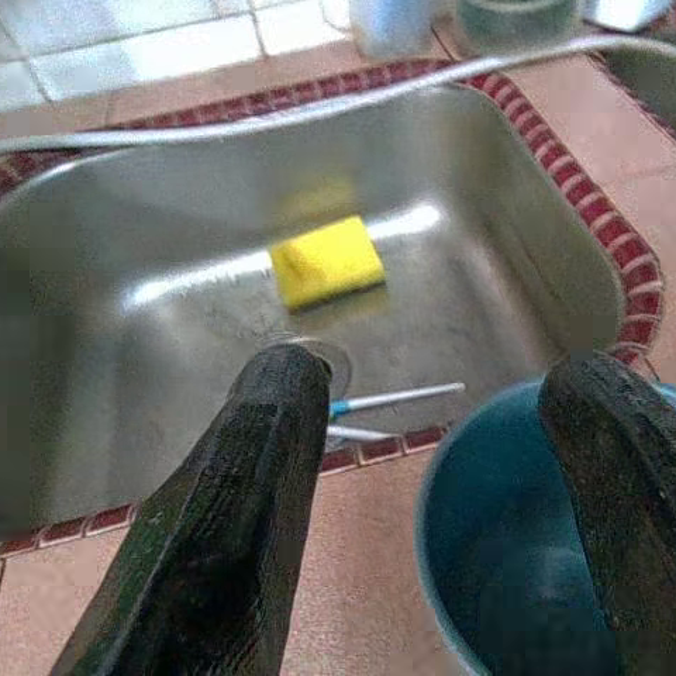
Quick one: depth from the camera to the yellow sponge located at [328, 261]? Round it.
20in
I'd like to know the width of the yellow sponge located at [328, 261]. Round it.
4in
